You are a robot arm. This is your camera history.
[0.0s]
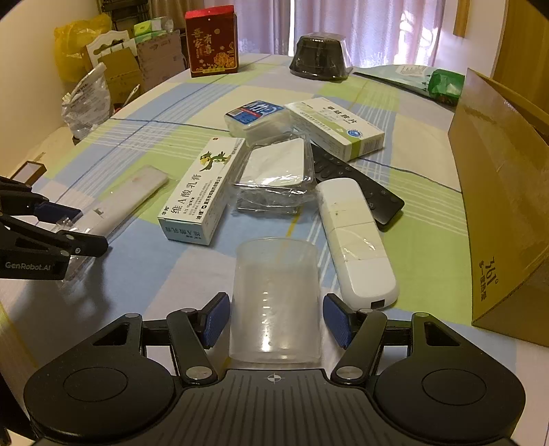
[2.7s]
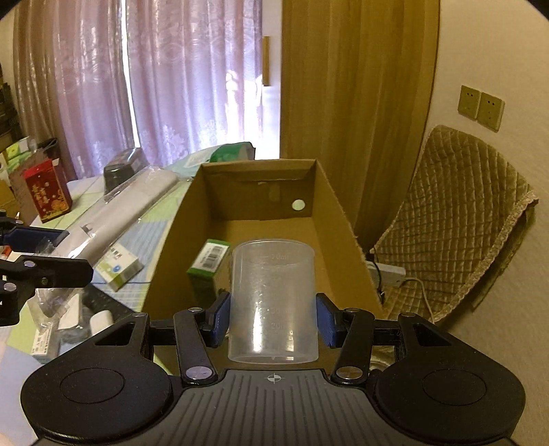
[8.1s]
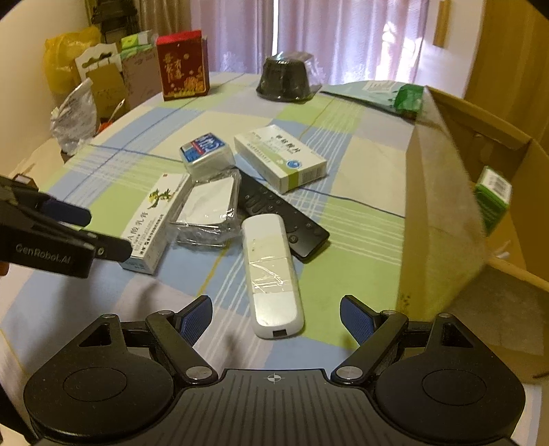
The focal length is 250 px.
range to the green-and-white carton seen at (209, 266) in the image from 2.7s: 260 millimeters
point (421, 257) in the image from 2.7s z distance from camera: 687 millimeters
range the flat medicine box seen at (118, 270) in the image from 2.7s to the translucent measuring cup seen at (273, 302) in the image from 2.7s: 360 millimeters
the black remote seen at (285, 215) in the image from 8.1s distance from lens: 254 millimeters
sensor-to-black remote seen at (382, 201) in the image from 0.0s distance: 210 millimeters
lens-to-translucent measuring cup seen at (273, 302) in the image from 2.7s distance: 126 millimeters
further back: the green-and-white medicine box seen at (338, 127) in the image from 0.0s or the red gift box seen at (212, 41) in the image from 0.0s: The red gift box
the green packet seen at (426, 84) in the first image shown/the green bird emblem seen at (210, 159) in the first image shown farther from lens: The green packet
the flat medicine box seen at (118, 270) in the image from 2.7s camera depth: 374 millimeters
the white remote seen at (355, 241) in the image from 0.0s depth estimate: 174 millimeters
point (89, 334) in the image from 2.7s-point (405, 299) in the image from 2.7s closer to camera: Point (89, 334) in the image from 2.7s
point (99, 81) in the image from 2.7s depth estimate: 1086 millimeters
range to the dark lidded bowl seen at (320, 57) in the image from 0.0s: 418 millimeters
